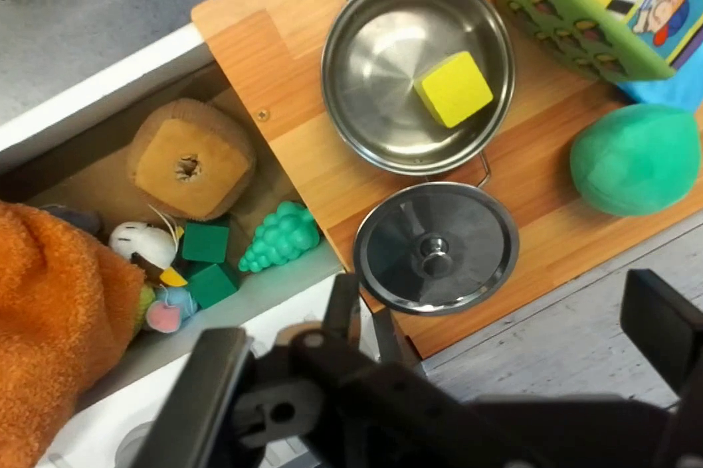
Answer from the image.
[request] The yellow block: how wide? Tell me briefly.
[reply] About 3.2 centimeters.
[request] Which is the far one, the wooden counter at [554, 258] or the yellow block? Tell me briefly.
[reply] The farther one is the wooden counter.
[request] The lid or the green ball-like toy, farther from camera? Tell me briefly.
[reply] The lid.
